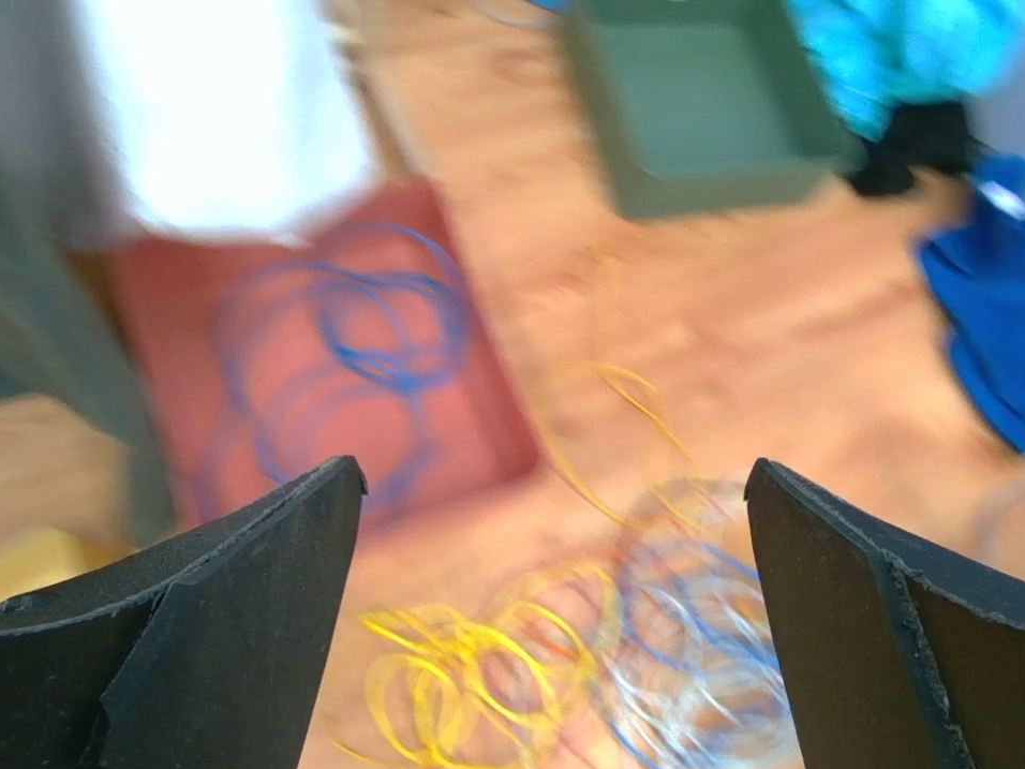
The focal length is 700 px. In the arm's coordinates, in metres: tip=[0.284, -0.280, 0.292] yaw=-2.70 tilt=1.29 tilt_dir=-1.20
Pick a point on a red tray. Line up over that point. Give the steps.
Red tray: at (206, 309)
Going straight down, the gripper lands at: (443, 612)
Offset right in the image ≈ -0.158 m
Offset up in the image ≈ 0.171 m
Image right, in the arm's axes = (cos(yaw), sin(yaw)) = (cos(-2.70), sin(-2.70)) = (-0.904, -0.427)
Image up, in the arm's axes = (-sin(yaw), cos(yaw)) = (0.427, -0.904)
Move = offset right · image right + offset up · image up = -0.158 · (-0.904, -0.427) + 0.171 · (0.427, -0.904) = (0.216, -0.087) m
Target = tip + move = (0.284, -0.280) + (0.216, -0.087) = (0.500, -0.367) m
Length of the move = √(0.216² + (-0.087)²) = 0.233 m
Lined up already (within 0.02 m)? 0.233 ≥ 0.02, so no
